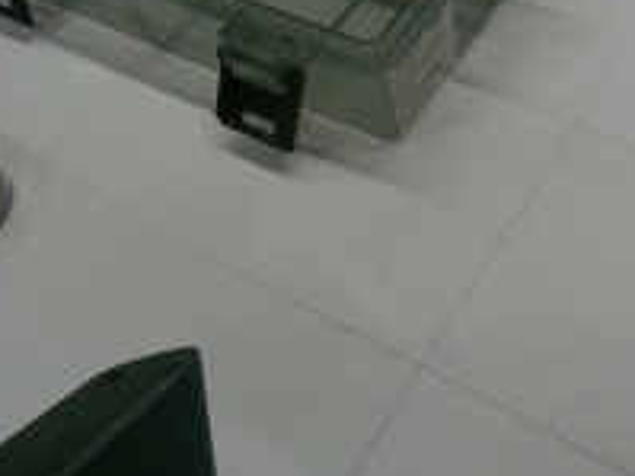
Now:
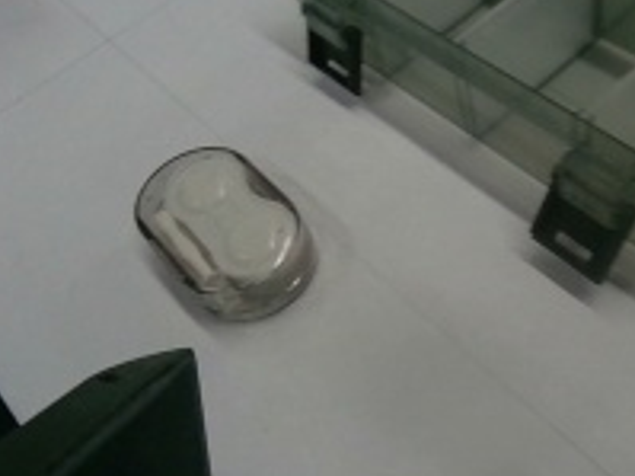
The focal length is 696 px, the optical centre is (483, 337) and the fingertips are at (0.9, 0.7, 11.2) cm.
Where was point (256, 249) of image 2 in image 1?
out of view
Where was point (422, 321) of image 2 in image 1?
[130, 224]
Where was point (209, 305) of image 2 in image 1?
out of view
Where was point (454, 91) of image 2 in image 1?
[120, 0]
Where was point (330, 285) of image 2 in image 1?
[31, 211]
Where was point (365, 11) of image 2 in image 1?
out of view
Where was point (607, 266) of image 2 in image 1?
[294, 133]
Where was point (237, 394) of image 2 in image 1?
out of view
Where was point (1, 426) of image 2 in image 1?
out of view
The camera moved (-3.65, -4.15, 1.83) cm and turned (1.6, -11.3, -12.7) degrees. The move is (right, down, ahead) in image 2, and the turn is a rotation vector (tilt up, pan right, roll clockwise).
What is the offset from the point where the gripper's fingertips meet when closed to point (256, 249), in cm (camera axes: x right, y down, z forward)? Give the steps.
Match in image 1: out of view, so can't triangulate
Estimated depth ≈ 20.6 cm
Right of the camera = (x - centre x) * depth / focal length = (256 - 483) * 20.6 / 696 = -6.7 cm
Down from the camera = (y - centre y) * depth / focal length = (249 - 337) * 20.6 / 696 = -2.6 cm
From the fingertips = (right, down, depth) - fingertips = (-6.7, -2.6, 20.6) - (0.9, 0.7, 11.2) = (-7.6, -3.3, 9.4) cm
Between the fingers? no
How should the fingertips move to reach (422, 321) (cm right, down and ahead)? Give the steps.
Match in image 1: (130, 224)
Lens distortion: small
Corrected for the turn = (130, 224) rotated by (-1.6, 11.3, 12.7) degrees = (317, 196)
Parallax in y = 196 - 321 = -125 px
Pixels from centre = 196 - 337 = -141 px
Depth = (focal length * move down - pixels from centre * move ahead) / parallax = (696 * (-4.15) - (-141) * 1.83) / (-125) = (-2888.4 - (-258.03)) / (-125) = -2630.37 / (-125) = 21.0 cm
Right of the camera = (x - centre x) * depth / focal length = (422 - 483) * 21.0 / 696 = -1.8 cm
Down from the camera = (y - centre y) * depth / focal length = (321 - 337) * 21.0 / 696 = -0.5 cm
From the fingertips = (right, down, depth) - fingertips = (-1.8, -0.5, 21.0) - (0.9, 0.7, 11.2) = (-2.7, -1.2, 9.8) cm
Between the fingers? no
